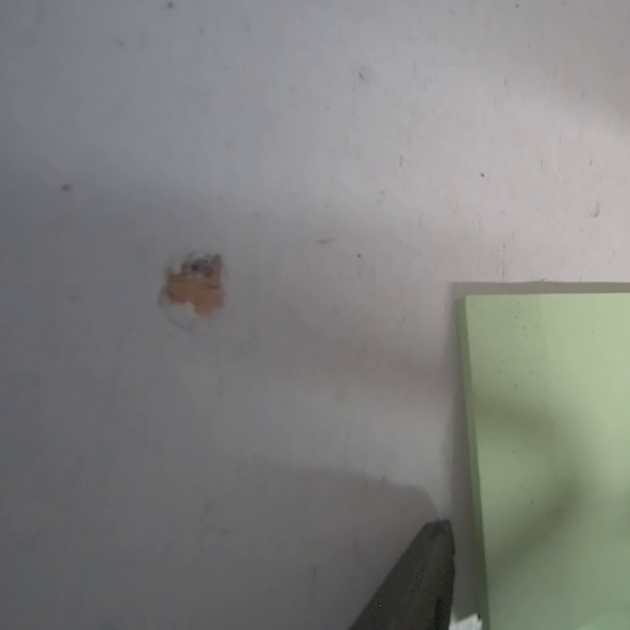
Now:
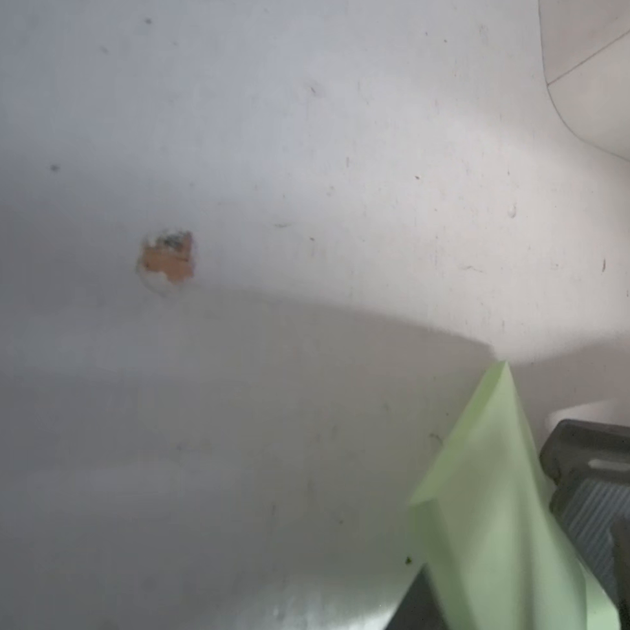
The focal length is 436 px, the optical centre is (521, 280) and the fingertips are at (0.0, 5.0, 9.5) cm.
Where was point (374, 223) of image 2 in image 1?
[431, 232]
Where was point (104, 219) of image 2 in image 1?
[121, 243]
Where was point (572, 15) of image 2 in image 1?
out of view
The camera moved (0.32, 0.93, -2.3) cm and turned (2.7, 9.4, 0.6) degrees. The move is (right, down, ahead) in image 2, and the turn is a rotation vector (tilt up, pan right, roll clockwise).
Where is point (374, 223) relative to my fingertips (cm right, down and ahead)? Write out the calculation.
In image 1: (431, 232)
Lens distortion: small
Corrected for the turn = (431, 232) rotated by (-2.7, -9.4, -0.6) degrees = (353, 252)
Disparity in y = 252 − 223 = 29 px
Pixels from centre = 252 − 280 = -28 px
Depth = (focal length × move down − pixels from centre × move ahead) ÷ disparity = (436 × 0.93 − (-28) × (-2.3)) ÷ 29 = (405.48 − 64.4) ÷ 29 = 341.08 ÷ 29 = 11.8 cm
Right of the camera = (x − centre x) × depth ÷ focal length = (374 − 521) × 11.8 ÷ 436 = -4.0 cm
Down from the camera = (y − centre y) × depth ÷ focal length = (223 − 280) × 11.8 ÷ 436 = -1.5 cm
From the fingertips = (right, down, depth) − fingertips = (-4.0, -1.5, 11.8) − (0.0, 5.0, 9.5) = (-4.0, -6.5, 2.3) cm
Is that point where the fingertips would close? no
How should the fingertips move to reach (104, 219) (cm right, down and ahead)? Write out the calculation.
In image 1: (121, 243)
Lens distortion: small
Corrected for the turn = (121, 243) rotated by (-2.7, -9.4, -0.6) degrees = (-34, 264)
Disparity in x = -34 − 104 = -138 px
Pixels from centre = -34 − 521 = -555 px
Depth = (focal length × move right − pixels from centre × move ahead) ÷ disparity = (436 × 0.32 − (-555) × (-2.3)) ÷ (-138) = (139.52 − 1276.5) ÷ (-138) = -1136.98 ÷ (-138) = 8.2 cm
Right of the camera = (x − centre x) × depth ÷ focal length = (104 − 521) × 8.2 ÷ 436 = -7.8 cm
Down from the camera = (y − centre y) × depth ÷ focal length = (219 − 280) × 8.2 ÷ 436 = -1.1 cm
From the fingertips = (right, down, depth) − fingertips = (-7.8, -1.1, 8.2) − (0.0, 5.0, 9.5) = (-7.8, -6.1, -1.3) cm
Is that point where the fingertips would close? no
